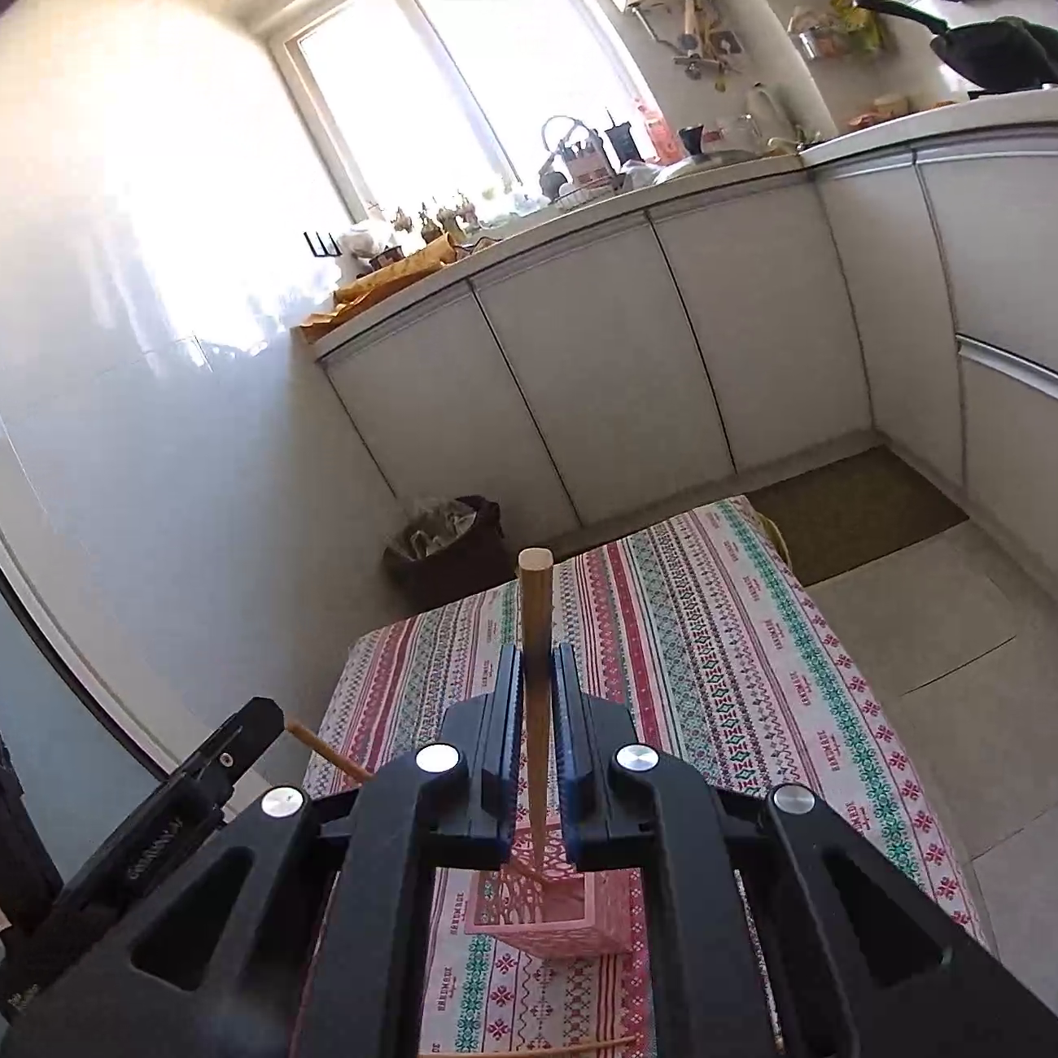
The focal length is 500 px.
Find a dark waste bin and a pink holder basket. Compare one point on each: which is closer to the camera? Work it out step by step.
Dark waste bin: pixel (476, 560), depth ≈ 100.9 cm
Pink holder basket: pixel (557, 931), depth ≈ 20.7 cm
Comparison: 20.7 < 100.9
Closer: pink holder basket
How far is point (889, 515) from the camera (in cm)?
88.5
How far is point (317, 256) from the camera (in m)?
1.143
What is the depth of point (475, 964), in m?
0.273
